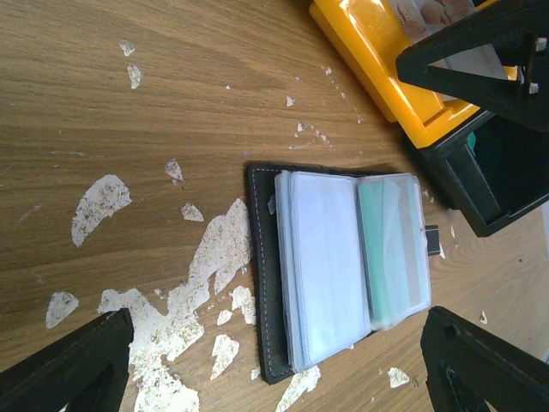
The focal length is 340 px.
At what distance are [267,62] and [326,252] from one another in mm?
105

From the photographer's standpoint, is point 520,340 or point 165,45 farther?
point 520,340

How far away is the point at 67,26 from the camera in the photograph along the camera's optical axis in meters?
0.116

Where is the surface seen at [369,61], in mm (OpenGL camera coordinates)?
(53, 82, -185)

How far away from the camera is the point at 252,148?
0.544 ft

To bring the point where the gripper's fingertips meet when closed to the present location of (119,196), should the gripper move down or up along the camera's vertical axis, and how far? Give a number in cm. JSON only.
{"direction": "up", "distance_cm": 3.9}

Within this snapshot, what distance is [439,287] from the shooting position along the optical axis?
0.286 metres

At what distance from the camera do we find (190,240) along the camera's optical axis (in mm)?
140

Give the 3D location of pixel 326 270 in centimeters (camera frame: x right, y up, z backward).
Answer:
(2.8, -3.2, -17.6)

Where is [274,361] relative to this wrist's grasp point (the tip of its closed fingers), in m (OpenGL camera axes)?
(0.000, -0.037, -0.062)

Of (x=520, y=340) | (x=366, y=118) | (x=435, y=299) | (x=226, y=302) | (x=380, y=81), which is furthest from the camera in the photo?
(x=520, y=340)

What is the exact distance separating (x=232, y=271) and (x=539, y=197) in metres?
0.265

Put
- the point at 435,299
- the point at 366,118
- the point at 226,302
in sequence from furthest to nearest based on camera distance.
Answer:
the point at 435,299 > the point at 366,118 > the point at 226,302

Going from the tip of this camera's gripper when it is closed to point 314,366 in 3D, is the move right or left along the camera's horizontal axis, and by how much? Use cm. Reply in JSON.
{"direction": "right", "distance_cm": 1.9}

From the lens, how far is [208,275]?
0.471ft

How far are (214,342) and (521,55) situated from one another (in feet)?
0.709

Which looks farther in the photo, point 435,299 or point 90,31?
point 435,299

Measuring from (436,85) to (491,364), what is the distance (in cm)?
15.3

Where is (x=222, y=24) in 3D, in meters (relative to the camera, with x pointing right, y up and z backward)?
(-0.024, 0.089, -0.160)

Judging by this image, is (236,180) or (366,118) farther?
(366,118)

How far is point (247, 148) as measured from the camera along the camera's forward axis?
6.45 inches

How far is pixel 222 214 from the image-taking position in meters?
0.151

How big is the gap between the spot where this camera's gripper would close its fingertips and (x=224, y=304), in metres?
0.057

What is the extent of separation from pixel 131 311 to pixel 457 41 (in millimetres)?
180

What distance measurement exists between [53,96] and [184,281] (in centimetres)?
8.1

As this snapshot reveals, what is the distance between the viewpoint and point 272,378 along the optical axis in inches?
6.17

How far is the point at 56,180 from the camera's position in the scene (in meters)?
0.110
